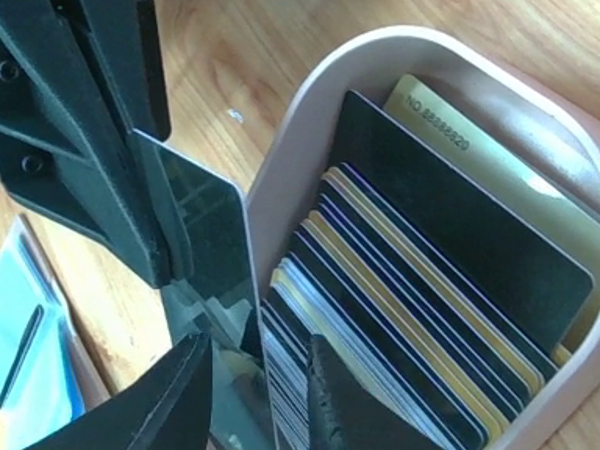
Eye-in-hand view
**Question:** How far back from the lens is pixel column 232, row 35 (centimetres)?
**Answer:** 27.1 cm

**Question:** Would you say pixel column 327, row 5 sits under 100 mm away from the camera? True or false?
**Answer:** false

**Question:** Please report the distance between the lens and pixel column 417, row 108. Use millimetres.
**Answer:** 191 mm

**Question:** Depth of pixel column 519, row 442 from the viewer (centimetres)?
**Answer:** 14.9 cm

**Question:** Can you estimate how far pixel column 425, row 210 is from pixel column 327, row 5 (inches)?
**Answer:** 3.9 in

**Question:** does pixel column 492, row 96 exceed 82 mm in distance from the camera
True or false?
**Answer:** true

